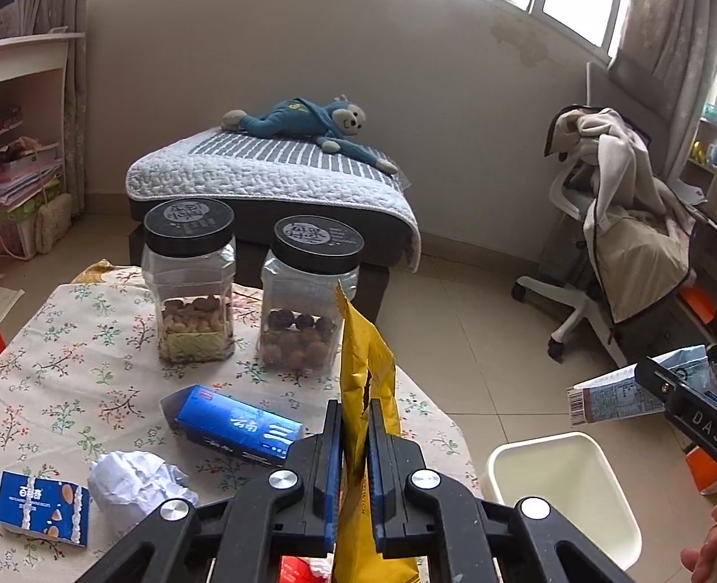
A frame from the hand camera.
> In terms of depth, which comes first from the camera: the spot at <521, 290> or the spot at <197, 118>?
The spot at <197, 118>.
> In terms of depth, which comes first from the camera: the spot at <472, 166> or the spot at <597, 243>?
The spot at <597, 243>.
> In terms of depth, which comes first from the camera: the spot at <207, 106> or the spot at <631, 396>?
The spot at <631, 396>.
